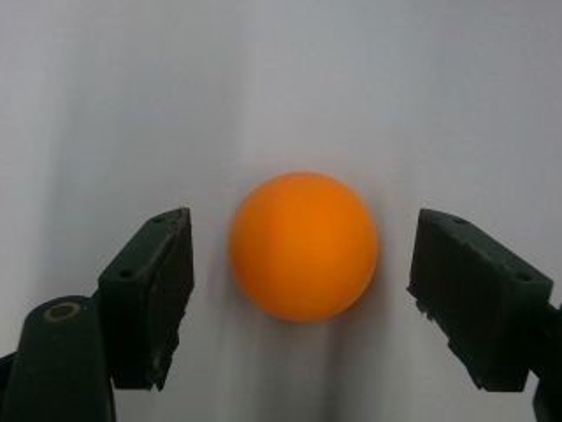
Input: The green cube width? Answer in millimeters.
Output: Green cube not found.
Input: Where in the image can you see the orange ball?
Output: (302, 245)
